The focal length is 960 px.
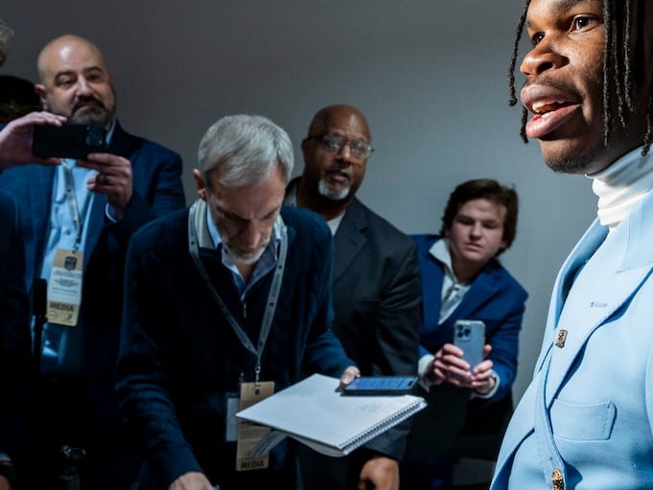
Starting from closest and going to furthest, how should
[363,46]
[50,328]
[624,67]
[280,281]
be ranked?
[624,67] → [280,281] → [50,328] → [363,46]

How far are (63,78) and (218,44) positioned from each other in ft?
3.58

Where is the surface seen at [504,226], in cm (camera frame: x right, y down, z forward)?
(67, -7, 372)

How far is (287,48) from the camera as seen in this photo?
4.27 metres

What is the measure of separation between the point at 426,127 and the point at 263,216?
1990 millimetres

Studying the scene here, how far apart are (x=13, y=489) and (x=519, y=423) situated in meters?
1.50

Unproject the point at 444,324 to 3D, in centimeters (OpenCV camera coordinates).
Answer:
(43, 29, 355)

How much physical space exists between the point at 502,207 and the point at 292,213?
1.33m

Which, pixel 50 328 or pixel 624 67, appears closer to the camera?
pixel 624 67

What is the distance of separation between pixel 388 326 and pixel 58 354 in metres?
1.05

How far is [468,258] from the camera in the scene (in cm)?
364

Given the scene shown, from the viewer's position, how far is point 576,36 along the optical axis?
3.39 ft

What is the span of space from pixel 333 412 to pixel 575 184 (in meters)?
2.36

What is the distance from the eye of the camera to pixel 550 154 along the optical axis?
1.08 m

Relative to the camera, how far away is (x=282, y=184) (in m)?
2.35

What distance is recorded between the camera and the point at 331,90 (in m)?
4.24

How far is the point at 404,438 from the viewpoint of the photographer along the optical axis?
2744mm

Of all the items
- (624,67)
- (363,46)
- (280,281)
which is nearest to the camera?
(624,67)

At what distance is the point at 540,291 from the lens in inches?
162

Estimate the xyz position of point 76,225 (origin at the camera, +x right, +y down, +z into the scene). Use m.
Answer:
(-0.81, -0.06, 3.05)

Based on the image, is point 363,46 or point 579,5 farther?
point 363,46

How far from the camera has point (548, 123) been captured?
105 centimetres
